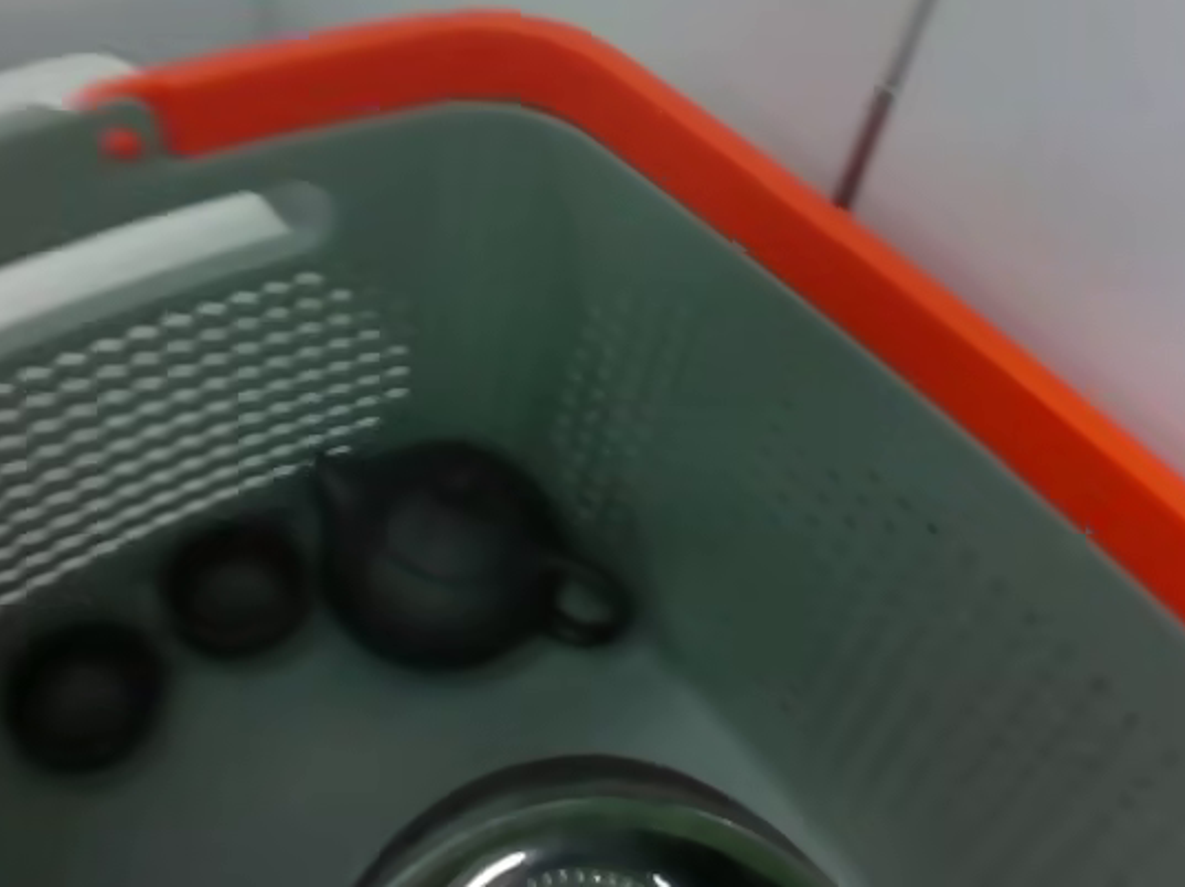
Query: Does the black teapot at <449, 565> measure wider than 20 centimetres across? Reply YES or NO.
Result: NO
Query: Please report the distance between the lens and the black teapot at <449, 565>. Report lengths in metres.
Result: approximately 0.410 metres
